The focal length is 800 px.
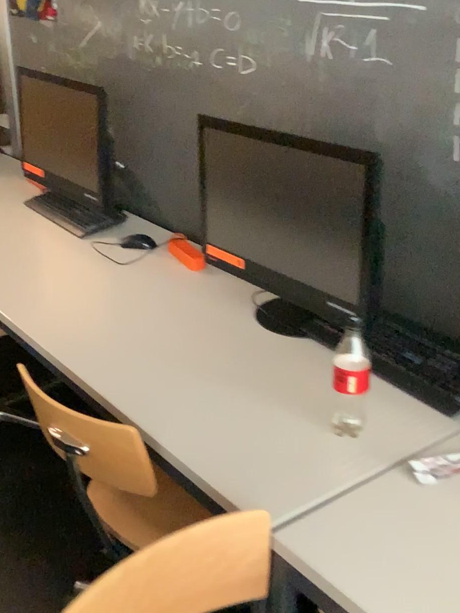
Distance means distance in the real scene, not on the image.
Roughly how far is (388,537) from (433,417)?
0.39 metres

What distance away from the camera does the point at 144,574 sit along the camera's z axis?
112 centimetres

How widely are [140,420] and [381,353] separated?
55cm

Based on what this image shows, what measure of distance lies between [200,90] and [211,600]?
4.93ft

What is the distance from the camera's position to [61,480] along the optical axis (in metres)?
2.52

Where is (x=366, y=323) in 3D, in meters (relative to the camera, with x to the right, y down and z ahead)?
(0.31, 0.04, 1.83)

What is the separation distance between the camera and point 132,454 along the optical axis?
1.54 meters

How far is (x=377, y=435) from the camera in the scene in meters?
1.50

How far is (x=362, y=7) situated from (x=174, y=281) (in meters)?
0.84

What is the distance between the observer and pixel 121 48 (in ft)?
8.42

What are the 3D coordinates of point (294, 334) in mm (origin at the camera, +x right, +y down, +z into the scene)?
(150, 64, 1865)

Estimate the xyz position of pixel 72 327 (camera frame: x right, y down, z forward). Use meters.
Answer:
(-0.38, 0.05, 1.91)

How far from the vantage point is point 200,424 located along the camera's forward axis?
5.02 feet

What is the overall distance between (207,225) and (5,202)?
42.7 inches

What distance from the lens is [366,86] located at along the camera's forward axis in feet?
5.90

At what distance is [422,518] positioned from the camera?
128cm

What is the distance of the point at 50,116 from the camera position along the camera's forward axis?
2.66 meters
